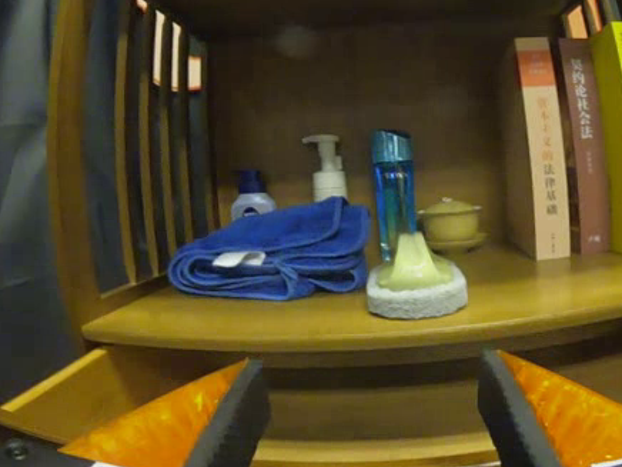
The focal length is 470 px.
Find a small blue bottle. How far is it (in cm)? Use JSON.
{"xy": [394, 189], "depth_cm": 62.5}
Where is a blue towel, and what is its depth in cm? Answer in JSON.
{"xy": [306, 236], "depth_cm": 45.3}
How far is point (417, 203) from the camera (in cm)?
68.3
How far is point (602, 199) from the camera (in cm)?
49.1
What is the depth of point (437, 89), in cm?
68.6
